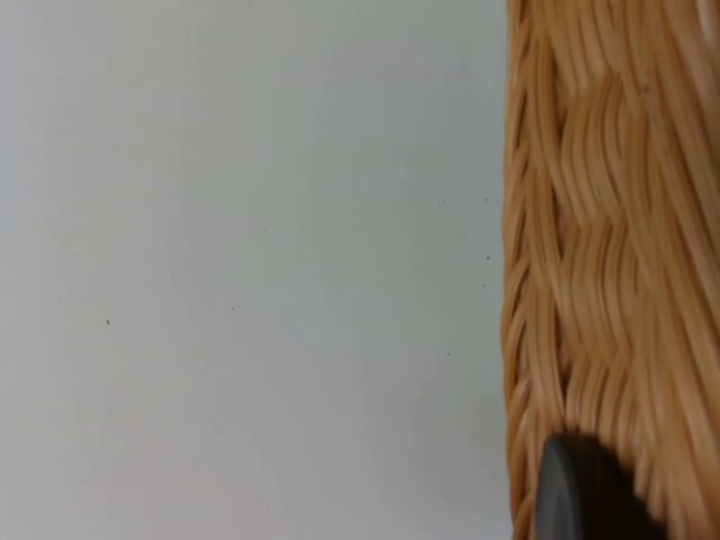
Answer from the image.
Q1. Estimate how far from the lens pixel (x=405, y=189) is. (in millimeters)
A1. 241mm.

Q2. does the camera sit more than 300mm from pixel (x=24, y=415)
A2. No.

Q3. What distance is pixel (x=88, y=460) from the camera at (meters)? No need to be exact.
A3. 0.20m.

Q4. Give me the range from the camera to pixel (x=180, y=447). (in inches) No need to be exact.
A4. 8in.

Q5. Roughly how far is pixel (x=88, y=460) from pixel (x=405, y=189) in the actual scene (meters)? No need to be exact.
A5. 0.13m.

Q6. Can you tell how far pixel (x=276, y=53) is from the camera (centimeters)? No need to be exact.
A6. 23cm.

